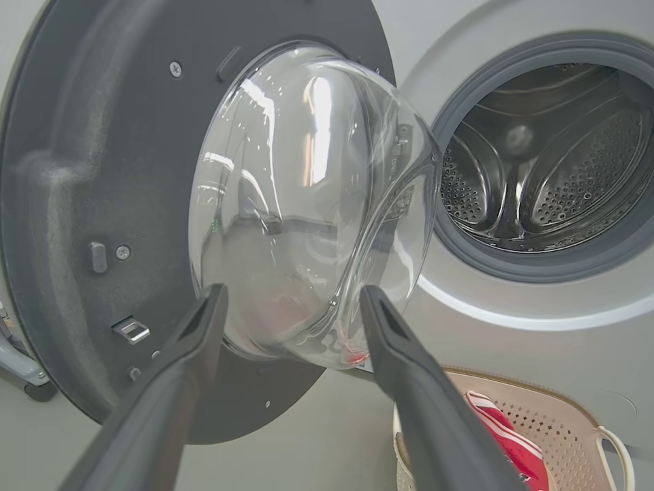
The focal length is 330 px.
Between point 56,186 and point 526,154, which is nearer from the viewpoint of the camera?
point 56,186

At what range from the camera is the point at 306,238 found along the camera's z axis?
0.212 metres

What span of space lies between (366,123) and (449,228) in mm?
320

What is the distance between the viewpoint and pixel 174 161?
0.160 meters

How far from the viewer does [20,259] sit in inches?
4.53

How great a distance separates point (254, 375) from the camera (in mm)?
228

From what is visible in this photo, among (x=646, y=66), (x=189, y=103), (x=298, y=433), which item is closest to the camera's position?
(x=189, y=103)

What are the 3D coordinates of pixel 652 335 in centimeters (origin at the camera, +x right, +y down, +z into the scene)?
(44.2, 12.3, 46.4)

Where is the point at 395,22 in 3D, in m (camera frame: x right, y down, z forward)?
(0.083, -0.271, 0.420)

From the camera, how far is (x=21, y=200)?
0.113m

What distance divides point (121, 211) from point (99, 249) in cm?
1.9

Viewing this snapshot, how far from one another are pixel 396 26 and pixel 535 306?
43.5cm

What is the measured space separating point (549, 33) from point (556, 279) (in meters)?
0.311

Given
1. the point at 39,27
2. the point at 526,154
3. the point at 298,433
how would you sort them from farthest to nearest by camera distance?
the point at 526,154
the point at 298,433
the point at 39,27

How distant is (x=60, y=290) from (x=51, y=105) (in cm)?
7.2

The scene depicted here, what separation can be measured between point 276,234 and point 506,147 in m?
0.709

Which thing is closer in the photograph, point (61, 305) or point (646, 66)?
point (61, 305)

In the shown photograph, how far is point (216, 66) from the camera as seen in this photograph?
170mm

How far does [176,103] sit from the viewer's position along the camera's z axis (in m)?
0.154

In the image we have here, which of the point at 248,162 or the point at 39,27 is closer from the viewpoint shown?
the point at 39,27

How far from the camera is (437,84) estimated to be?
0.447m

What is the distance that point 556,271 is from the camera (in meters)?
0.485

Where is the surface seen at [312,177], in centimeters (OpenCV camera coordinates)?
(-0.9, -4.2, 20.9)
